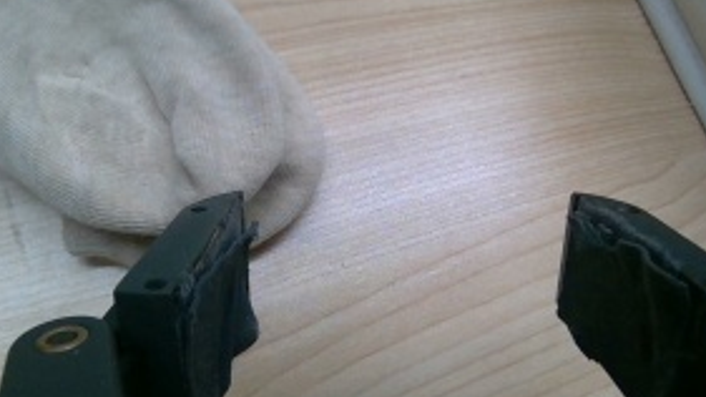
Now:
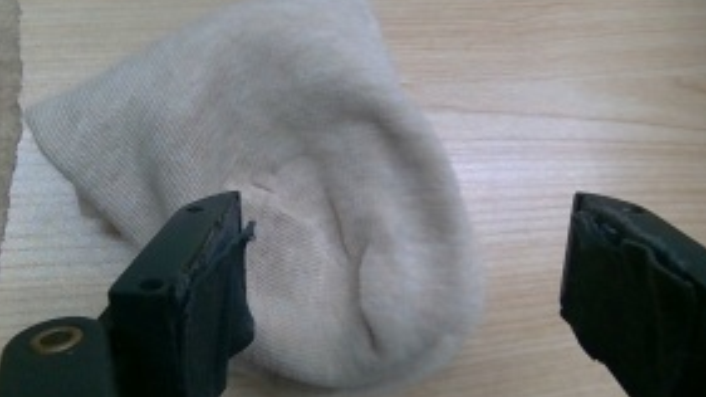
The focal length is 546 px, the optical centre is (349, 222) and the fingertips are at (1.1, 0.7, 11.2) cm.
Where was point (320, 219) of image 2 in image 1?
[138, 97]
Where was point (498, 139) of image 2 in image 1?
[324, 23]
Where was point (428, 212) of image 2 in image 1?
[235, 68]
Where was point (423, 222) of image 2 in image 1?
[231, 78]
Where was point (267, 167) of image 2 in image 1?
[78, 59]
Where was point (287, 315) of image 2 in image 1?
[115, 179]
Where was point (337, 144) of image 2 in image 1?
[137, 25]
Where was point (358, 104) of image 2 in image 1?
out of view
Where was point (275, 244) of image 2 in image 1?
[94, 120]
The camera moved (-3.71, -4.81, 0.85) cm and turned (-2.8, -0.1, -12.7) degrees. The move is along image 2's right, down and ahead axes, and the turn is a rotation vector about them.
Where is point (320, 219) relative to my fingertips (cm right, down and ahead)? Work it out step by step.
Same point in image 1: (138, 97)
Lens distortion: small
With the camera's turn undone = (138, 97) rotated by (2.8, 0.1, 12.7) degrees = (172, 25)
Shift in y = 25 − 219 = -194 px
Pixels from centre = 25 − 222 = -197 px
Depth = (focal length × move down − pixels from centre × move ahead) ÷ shift = (546 × (-4.81) − (-197) × 0.85) ÷ (-194) = (-2626.26 − (-167.45)) ÷ (-194) = -2458.81 ÷ (-194) = 12.7 cm
Right of the camera = (x − centre x) × depth ÷ focal length = (320 − 349) × 12.7 ÷ 546 = -0.7 cm
Down from the camera = (y − centre y) × depth ÷ focal length = (219 − 222) × 12.7 ÷ 546 = -0.1 cm
Offset = (right, down, depth) − fingertips = (-0.7, -0.1, 12.7) − (1.1, 0.7, 11.2) = (-1.8, -0.8, 1.5) cm
Would the fingertips close on that exact spot? no
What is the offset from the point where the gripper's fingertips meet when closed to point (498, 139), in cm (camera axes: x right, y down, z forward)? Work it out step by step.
Same point in image 1: (324, 23)
Lens distortion: small
With the camera's turn undone = (324, 23) rotated by (2.8, 0.1, 12.7) degrees = (373, -8)
Shift in y = -8 − 139 = -147 px
Pixels from centre = -8 − 222 = -230 px
Depth = (focal length × move down − pixels from centre × move ahead) ÷ shift = (546 × (-4.81) − (-230) × 0.85) ÷ (-147) = (-2626.26 − (-195.5)) ÷ (-147) = -2430.76 ÷ (-147) = 16.5 cm
Right of the camera = (x − centre x) × depth ÷ focal length = (498 − 349) × 16.5 ÷ 546 = 4.5 cm
Down from the camera = (y − centre y) × depth ÷ focal length = (139 − 222) × 16.5 ÷ 546 = -2.5 cm
Offset = (right, down, depth) − fingertips = (4.5, -2.5, 16.5) − (1.1, 0.7, 11.2) = (3.4, -3.2, 5.3) cm
Would the fingertips close on that exact spot? no
